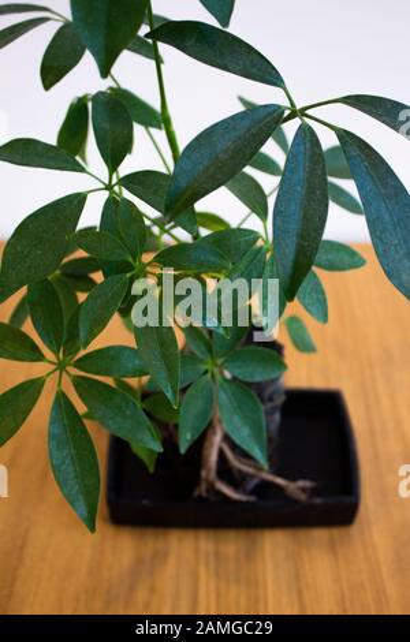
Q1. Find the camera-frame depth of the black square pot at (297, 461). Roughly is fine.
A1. 109 centimetres

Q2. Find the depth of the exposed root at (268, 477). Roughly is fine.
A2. 104 centimetres

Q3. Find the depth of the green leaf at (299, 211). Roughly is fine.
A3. 71 centimetres

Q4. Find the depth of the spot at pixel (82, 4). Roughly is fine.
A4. 68 centimetres

